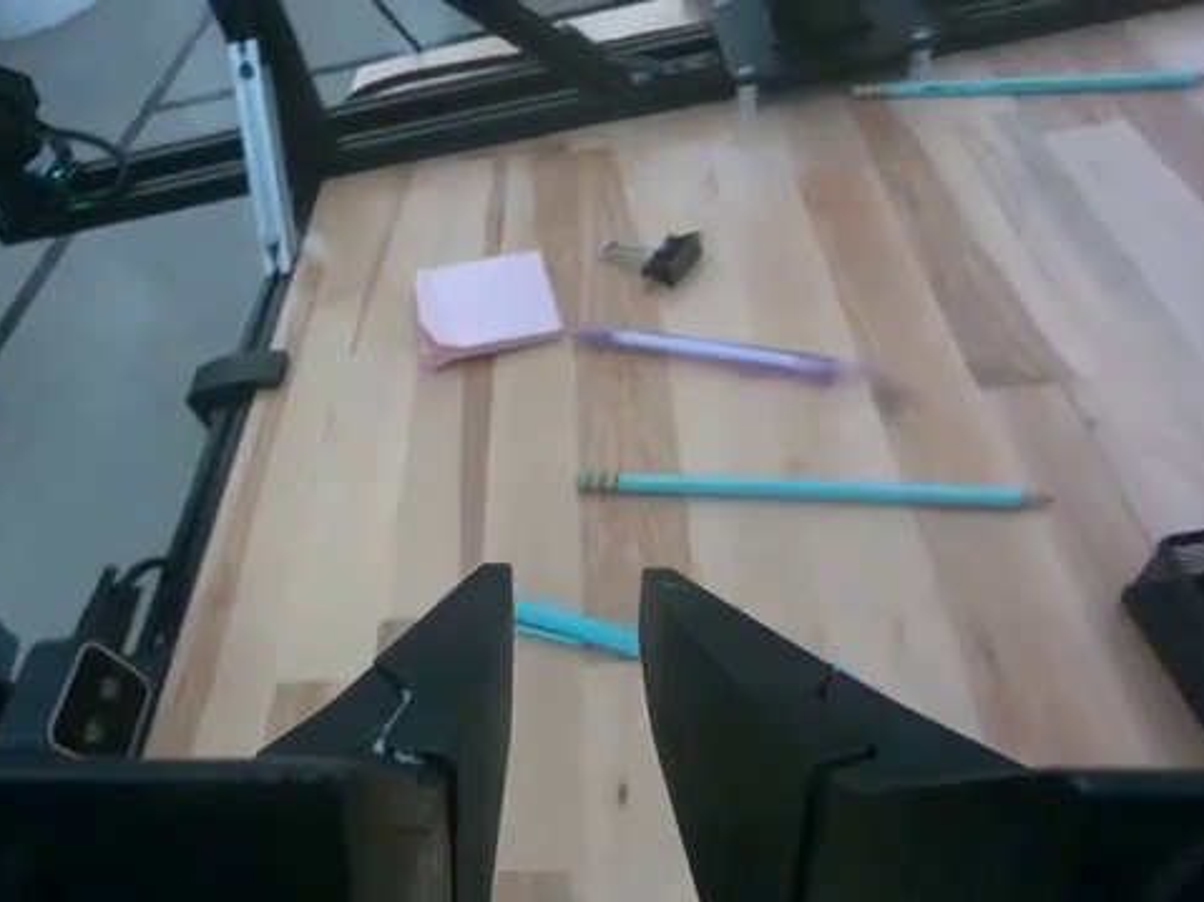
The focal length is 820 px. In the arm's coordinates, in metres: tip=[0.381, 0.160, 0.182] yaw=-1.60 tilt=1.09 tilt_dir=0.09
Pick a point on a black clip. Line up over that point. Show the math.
Black clip: pixel (250, 373)
Where the gripper would land: below the image
Gap right in the image ≈ -0.199 m
Gap up in the image ≈ 0.286 m
Image right, in the arm's axes = (cos(yaw), sin(yaw)) = (cos(-1.60), sin(-1.60)) = (-0.029, -1.000)
Image up, in the arm's axes = (-sin(yaw), cos(yaw)) = (1.000, -0.029)
Move = gap right * image right + gap up * image up = -0.199 * (-0.029, -1.000) + 0.286 * (1.000, -0.029) = (0.292, 0.191) m
Goal = tip + move = (0.381, 0.160) + (0.292, 0.191) = (0.673, 0.351) m
Length of the move = sqrt(0.292^2 + 0.191^2) = 0.349 m
Lined up before the move (within 0.02 m)? 0.349 >= 0.02, so no
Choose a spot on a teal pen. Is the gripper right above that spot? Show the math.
Teal pen: pixel (594, 481)
Where the gripper would land: below the image
Gap right in the image ≈ -0.010 m
Gap up in the image ≈ 0.175 m
Image right, in the arm's axes = (cos(yaw), sin(yaw)) = (cos(-1.60), sin(-1.60)) = (-0.029, -1.000)
Image up, in the arm's axes = (-sin(yaw), cos(yaw)) = (1.000, -0.029)
Move = gap right * image right + gap up * image up = -0.010 * (-0.029, -1.000) + 0.175 * (1.000, -0.029) = (0.175, 0.005) m
Goal = tip + move = (0.381, 0.160) + (0.175, 0.005) = (0.556, 0.165) m
Length of the move = sqrt(0.175^2 + 0.005^2) = 0.175 m
Lined up (within 0.02 m)? 0.175 >= 0.02, so no
